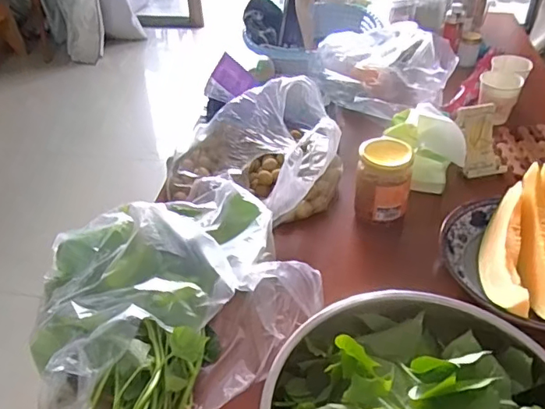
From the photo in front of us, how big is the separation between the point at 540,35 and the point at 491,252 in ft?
5.95

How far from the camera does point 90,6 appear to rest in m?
2.60

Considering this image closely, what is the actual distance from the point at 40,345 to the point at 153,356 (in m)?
0.11

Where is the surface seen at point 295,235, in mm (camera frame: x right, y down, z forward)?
(35, 45, 743)

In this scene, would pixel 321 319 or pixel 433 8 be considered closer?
pixel 321 319

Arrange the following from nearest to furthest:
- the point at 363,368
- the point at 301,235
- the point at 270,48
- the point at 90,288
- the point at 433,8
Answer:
1. the point at 363,368
2. the point at 90,288
3. the point at 301,235
4. the point at 270,48
5. the point at 433,8

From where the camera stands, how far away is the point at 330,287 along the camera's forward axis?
25.51 inches

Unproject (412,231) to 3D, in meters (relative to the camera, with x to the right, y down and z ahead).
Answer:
(0.213, 0.041, 0.762)

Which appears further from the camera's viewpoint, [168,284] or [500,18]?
[500,18]

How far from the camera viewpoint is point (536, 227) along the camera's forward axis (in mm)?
618

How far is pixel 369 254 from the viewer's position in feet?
2.44

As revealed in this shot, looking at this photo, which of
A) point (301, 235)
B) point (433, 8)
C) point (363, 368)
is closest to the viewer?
point (363, 368)

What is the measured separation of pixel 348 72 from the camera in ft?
3.08

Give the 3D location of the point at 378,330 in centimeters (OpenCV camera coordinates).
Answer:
(10.8, 12.9, 51.5)

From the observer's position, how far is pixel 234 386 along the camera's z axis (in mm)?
530

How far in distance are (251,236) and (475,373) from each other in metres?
0.26

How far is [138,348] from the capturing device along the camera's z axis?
0.52 metres

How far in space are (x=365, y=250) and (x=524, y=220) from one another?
217 millimetres

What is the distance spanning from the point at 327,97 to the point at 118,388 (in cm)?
64.4

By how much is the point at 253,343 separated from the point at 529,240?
0.35 m

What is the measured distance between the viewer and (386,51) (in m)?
0.94

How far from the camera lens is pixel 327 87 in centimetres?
94.0

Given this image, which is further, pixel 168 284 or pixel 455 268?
pixel 455 268
